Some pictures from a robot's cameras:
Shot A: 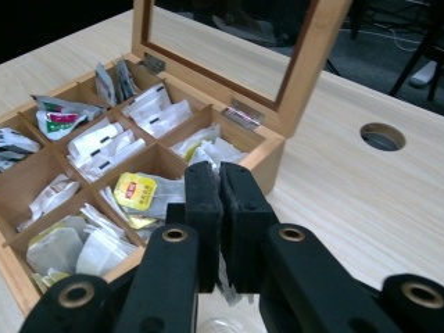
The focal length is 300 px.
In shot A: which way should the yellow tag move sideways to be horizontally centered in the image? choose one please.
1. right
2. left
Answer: 1
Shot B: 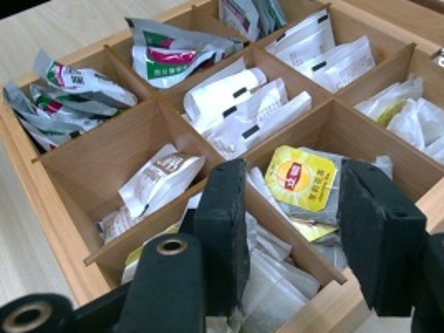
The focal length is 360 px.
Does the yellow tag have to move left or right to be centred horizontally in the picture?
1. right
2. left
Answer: 2
